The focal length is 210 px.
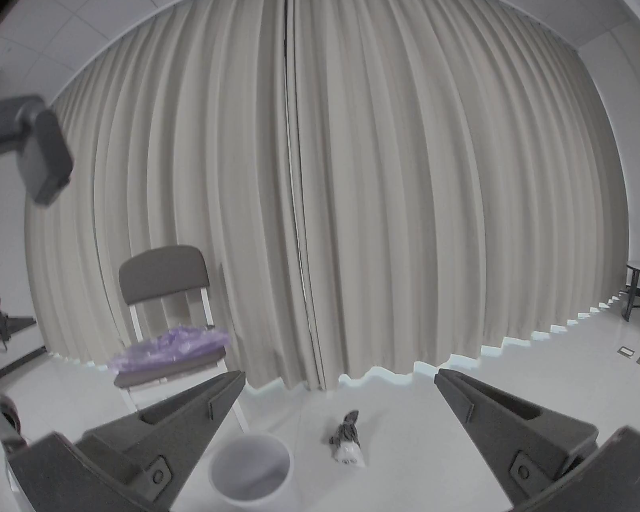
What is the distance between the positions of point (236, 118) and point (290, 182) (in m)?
0.46

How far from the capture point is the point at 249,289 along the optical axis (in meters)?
0.95

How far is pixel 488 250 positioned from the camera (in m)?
0.84

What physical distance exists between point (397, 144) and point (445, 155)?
253 mm

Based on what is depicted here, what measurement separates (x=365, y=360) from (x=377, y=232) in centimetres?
63.4

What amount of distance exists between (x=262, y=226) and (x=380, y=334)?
75.8 cm

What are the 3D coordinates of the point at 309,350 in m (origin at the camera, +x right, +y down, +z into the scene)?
(-0.053, 0.437, 0.906)

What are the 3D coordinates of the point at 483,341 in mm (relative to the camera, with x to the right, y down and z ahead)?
(901, 460, 881)

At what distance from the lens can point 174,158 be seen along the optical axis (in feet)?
2.90

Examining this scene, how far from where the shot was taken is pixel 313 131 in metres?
0.86

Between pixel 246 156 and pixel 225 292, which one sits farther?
pixel 225 292

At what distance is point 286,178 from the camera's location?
0.85 m

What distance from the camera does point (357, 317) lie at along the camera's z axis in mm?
915

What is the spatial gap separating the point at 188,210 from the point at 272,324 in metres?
0.70

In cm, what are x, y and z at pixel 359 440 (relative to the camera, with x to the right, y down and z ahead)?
(13.9, 69.1, 59.1)

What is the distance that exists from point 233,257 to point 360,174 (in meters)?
0.69

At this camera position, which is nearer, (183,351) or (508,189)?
(183,351)

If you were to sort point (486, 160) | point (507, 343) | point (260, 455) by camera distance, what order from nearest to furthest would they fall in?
point (260, 455) → point (486, 160) → point (507, 343)

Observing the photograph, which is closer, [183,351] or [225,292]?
[183,351]

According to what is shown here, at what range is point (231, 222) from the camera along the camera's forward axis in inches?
36.31

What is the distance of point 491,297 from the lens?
0.85 meters

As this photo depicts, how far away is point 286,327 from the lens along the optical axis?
95.6 cm

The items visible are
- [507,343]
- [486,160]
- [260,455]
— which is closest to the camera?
[260,455]
